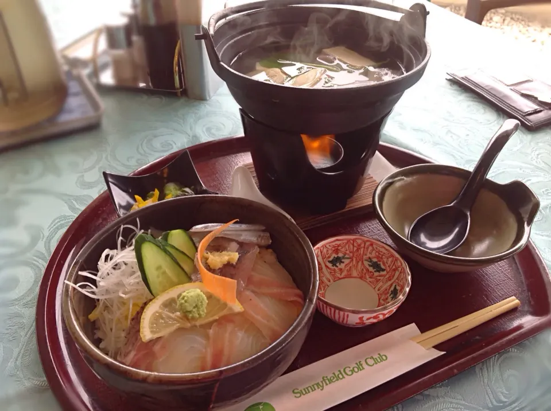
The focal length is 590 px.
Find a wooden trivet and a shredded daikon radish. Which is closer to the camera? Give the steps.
Wooden trivet: at (350, 210), depth ≈ 42.9 cm
Shredded daikon radish: at (115, 292), depth ≈ 33.9 cm
Depths: 33.9 < 42.9
Closer: shredded daikon radish
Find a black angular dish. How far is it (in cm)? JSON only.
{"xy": [152, 182], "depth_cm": 42.9}
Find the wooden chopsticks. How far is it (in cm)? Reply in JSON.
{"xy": [464, 323], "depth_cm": 35.2}
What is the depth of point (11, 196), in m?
0.465
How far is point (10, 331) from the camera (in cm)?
36.0
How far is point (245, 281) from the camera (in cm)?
34.1
